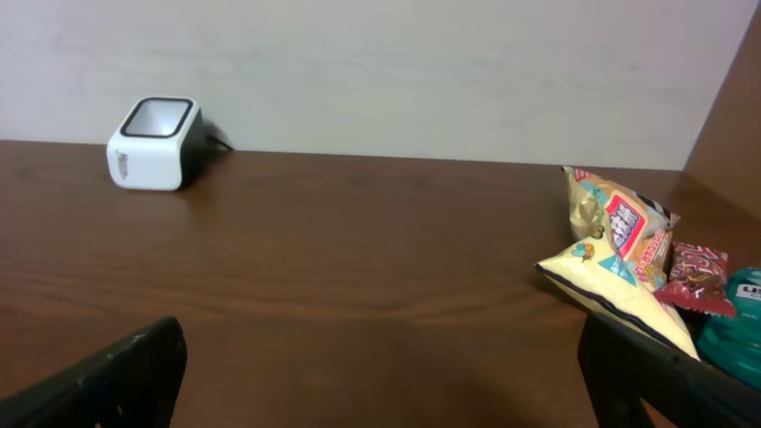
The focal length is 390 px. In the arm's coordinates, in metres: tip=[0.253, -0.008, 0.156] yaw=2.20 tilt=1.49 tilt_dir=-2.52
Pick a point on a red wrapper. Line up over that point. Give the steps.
Red wrapper: at (693, 290)
Going straight down, the gripper lands: below the image
Gap right in the image: about 0.268 m
Gap up in the image: about 0.182 m
Image right, in the arm's axes = (cos(yaw), sin(yaw)) = (cos(2.20), sin(2.20)) = (-0.589, 0.808)
Image up, in the arm's axes = (-sin(yaw), cos(yaw)) = (-0.808, -0.589)
Move = gap right * image right + gap up * image up = 0.268 * (-0.589, 0.808) + 0.182 * (-0.808, -0.589) = (-0.305, 0.109) m
Target = tip + move = (0.253, -0.008) + (-0.305, 0.109) = (-0.052, 0.101) m
Distance to move = sqrt((-0.305)^2 + 0.109^2) = 0.324 m
Lined up before moving (within 0.02 m)? 0.324 >= 0.02, so no
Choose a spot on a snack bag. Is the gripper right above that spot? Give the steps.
Snack bag: at (590, 272)
Going straight down, the gripper lands: below the image
Gap right in the image: about 0.177 m
Gap up in the image: about 0.185 m
Image right, in the arm's axes = (cos(yaw), sin(yaw)) = (cos(2.20), sin(2.20)) = (-0.589, 0.808)
Image up, in the arm's axes = (-sin(yaw), cos(yaw)) = (-0.808, -0.589)
Move = gap right * image right + gap up * image up = 0.177 * (-0.589, 0.808) + 0.185 * (-0.808, -0.589) = (-0.254, 0.034) m
Target = tip + move = (0.253, -0.008) + (-0.254, 0.034) = (-0.001, 0.026) m
Distance to move = sqrt((-0.254)^2 + 0.034^2) = 0.256 m
Lined up (within 0.02 m)? 0.256 >= 0.02, so no
